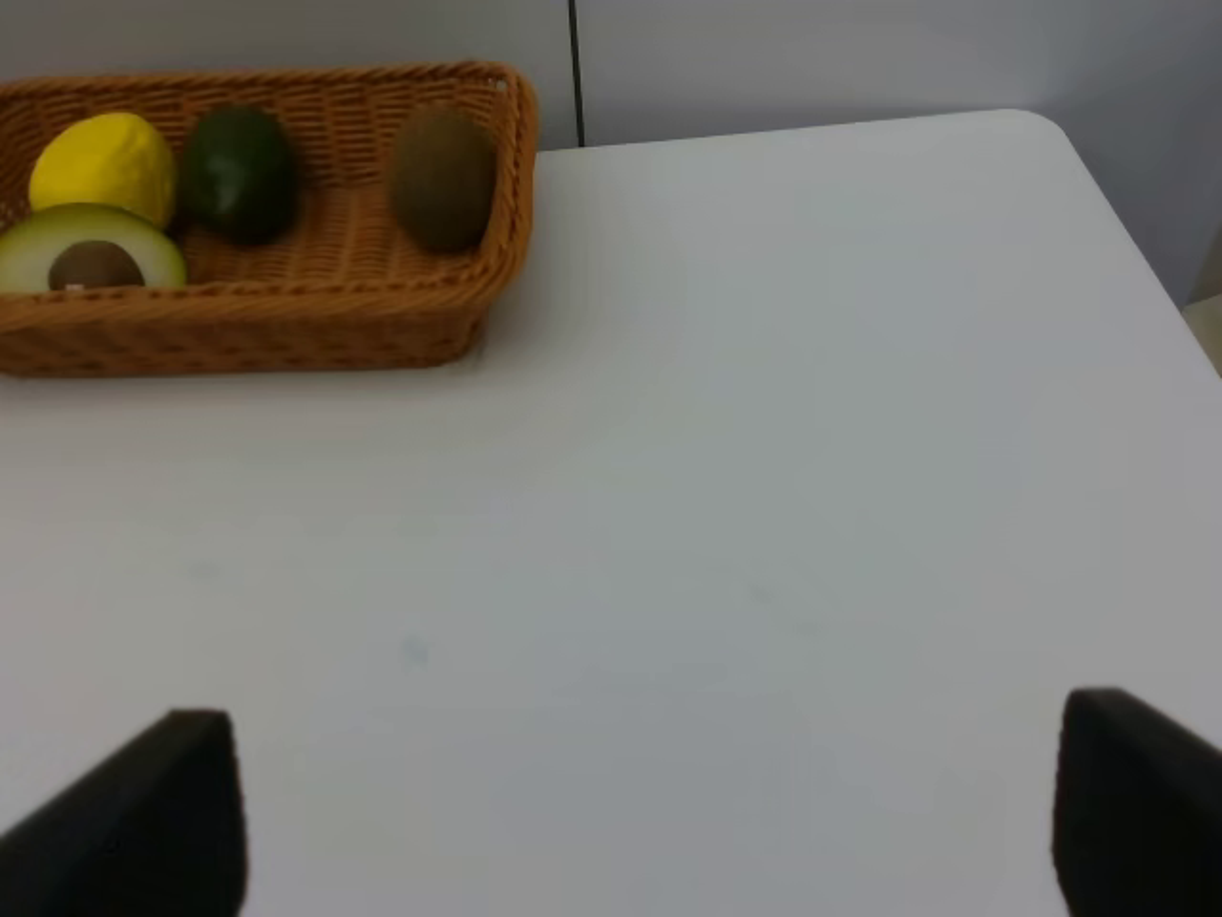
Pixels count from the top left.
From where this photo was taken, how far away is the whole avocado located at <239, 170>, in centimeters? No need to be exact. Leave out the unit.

58

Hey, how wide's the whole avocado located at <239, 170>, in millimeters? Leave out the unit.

56

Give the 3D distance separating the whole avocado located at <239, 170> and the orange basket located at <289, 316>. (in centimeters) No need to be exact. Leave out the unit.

14

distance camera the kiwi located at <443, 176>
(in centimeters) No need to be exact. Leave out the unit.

56

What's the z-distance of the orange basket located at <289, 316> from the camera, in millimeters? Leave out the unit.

484

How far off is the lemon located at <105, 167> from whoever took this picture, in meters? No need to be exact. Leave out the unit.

0.56

